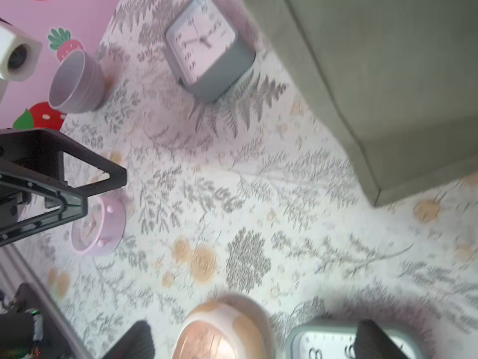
30 centimetres of clearance, enough for the alarm clock seen at (x=209, y=56)?
Yes
What is the distance between the camera and the alarm clock seen at (x=209, y=56)?
Around 39.8 centimetres
